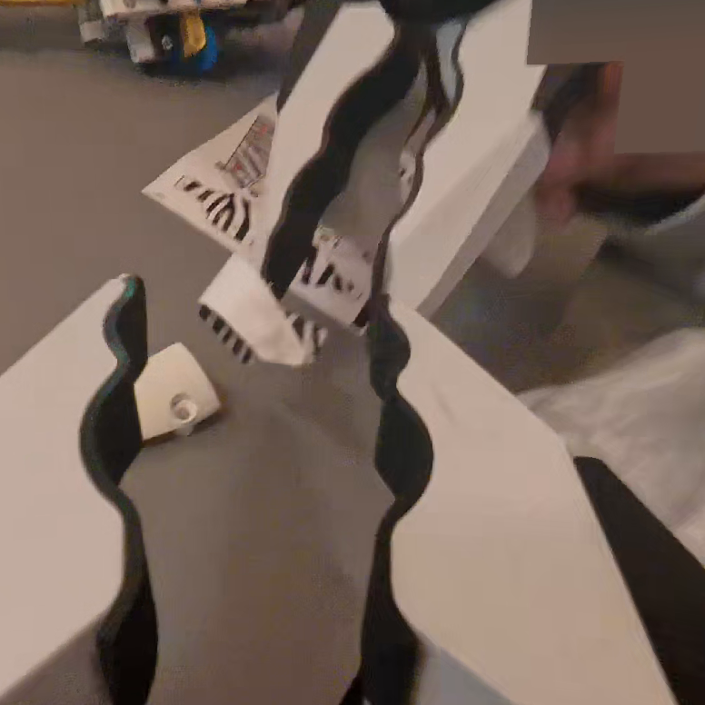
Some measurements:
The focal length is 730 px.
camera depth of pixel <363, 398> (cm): 26.9
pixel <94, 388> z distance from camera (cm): 10.0
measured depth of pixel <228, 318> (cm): 15.7
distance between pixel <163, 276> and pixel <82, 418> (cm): 17.7
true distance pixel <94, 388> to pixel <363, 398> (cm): 17.4
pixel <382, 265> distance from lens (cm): 17.4
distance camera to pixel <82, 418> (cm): 9.4
